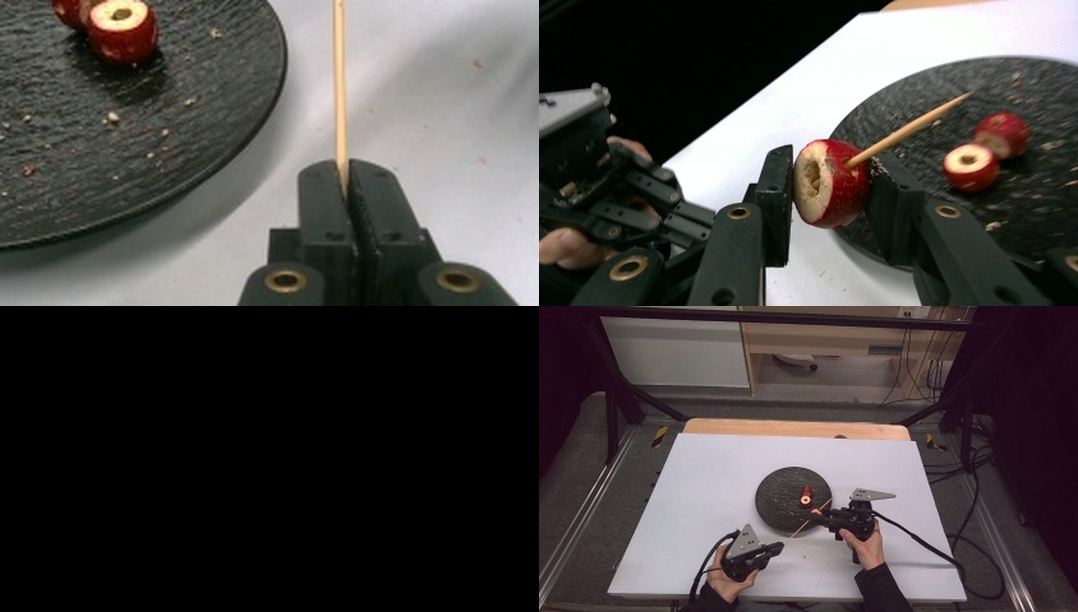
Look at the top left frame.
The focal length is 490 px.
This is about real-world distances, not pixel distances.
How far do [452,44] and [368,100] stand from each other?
0.244ft

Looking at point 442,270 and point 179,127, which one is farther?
point 179,127

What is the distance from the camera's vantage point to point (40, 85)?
0.716 feet

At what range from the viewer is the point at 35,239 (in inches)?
5.86

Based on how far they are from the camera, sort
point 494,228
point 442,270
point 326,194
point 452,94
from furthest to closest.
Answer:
point 452,94
point 494,228
point 326,194
point 442,270

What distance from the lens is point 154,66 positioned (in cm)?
22.9

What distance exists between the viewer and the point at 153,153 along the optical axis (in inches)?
7.30

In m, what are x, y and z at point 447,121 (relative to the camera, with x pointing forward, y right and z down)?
(0.227, 0.083, -0.015)

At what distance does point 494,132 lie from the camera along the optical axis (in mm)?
222

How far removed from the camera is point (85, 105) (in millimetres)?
210

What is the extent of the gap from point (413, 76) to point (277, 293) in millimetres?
204

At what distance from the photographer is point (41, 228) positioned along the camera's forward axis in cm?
15.4

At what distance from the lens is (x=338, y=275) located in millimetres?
78

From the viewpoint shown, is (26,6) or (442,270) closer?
(442,270)

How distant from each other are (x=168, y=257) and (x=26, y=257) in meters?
0.048

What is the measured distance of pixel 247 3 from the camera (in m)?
0.248

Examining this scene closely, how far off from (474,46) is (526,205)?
0.364ft

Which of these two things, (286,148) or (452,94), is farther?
(452,94)

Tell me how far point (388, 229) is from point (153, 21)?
0.590 ft

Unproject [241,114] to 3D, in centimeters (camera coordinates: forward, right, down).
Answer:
(19.5, -1.1, -1.5)

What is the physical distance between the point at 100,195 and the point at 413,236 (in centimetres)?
11.9

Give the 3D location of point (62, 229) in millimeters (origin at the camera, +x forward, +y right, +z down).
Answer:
(152, -63, 24)

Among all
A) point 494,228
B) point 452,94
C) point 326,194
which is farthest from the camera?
point 452,94
